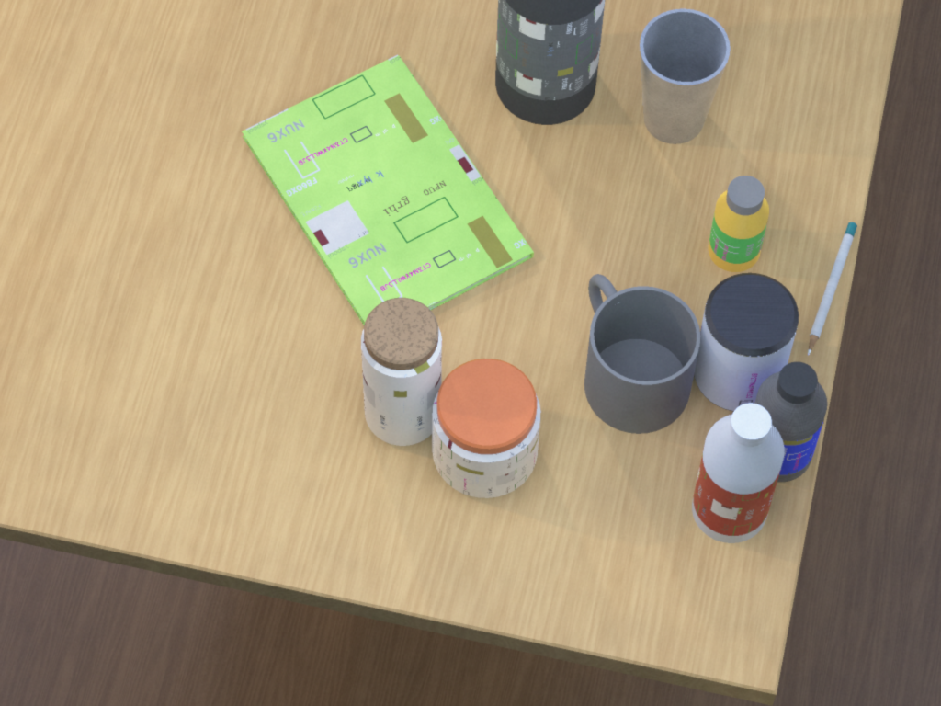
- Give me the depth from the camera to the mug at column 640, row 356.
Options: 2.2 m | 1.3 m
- 2.2 m
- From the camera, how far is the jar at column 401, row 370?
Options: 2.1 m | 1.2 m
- 2.1 m
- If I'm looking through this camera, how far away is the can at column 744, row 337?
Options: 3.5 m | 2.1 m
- 2.1 m
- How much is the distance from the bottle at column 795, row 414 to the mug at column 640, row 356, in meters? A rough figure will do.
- 0.2 m
